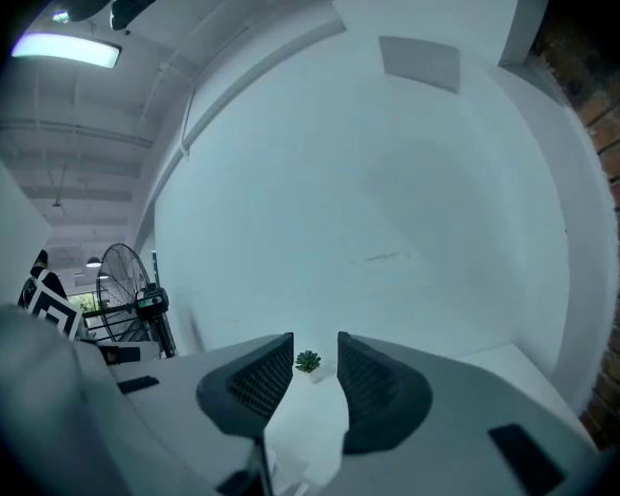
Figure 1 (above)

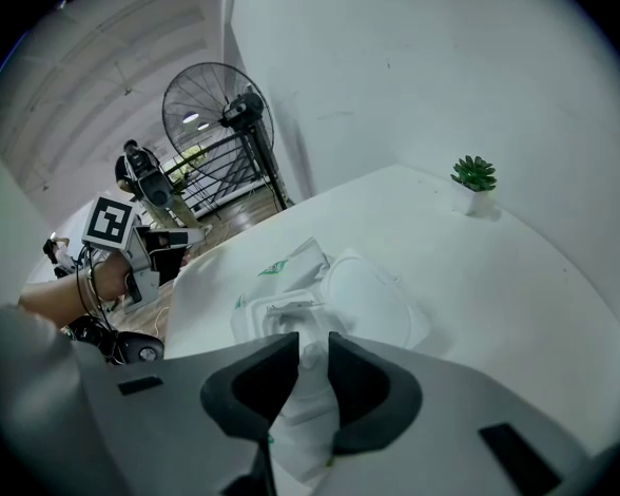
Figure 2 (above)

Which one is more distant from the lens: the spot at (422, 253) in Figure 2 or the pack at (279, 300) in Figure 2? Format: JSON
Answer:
{"estimate": "spot at (422, 253) in Figure 2"}
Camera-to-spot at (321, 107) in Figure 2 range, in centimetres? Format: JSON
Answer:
{"estimate_cm": 52.0}
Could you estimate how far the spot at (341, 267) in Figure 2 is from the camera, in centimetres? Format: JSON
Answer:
{"estimate_cm": 12.9}
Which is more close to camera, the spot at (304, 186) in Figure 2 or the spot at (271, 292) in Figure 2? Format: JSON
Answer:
{"estimate": "spot at (271, 292) in Figure 2"}
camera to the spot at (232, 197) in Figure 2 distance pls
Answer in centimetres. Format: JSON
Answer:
{"estimate_cm": 268.3}
